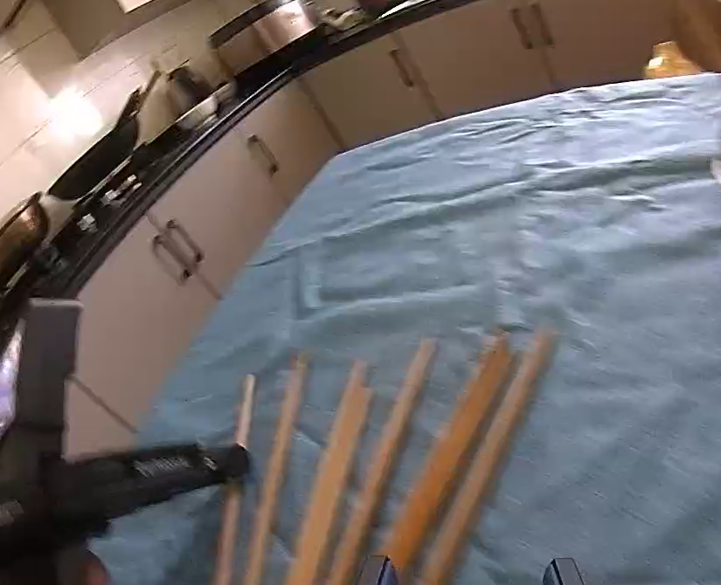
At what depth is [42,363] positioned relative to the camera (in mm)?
205

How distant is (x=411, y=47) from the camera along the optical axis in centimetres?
145.2

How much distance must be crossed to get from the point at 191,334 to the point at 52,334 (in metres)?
1.02

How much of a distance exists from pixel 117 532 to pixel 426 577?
10.20 inches

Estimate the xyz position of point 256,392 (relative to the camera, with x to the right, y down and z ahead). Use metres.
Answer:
(-0.073, 0.066, 0.366)

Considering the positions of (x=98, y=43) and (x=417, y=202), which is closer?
(x=417, y=202)

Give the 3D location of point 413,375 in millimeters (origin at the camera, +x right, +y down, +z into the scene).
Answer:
(29, 46, 294)

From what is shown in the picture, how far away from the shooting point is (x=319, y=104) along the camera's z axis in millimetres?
1692

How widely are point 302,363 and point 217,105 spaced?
150.8cm

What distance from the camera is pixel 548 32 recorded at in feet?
4.16

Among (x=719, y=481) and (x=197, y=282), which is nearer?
(x=719, y=481)

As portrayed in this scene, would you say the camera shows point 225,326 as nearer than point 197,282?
Yes

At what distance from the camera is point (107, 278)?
3.440 ft

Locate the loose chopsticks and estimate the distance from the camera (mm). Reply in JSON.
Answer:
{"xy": [336, 492], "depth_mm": 254}

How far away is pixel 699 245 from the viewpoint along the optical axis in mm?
260

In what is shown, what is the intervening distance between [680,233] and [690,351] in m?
0.10

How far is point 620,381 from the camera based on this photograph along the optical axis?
221 mm

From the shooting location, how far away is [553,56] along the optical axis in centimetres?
130.5
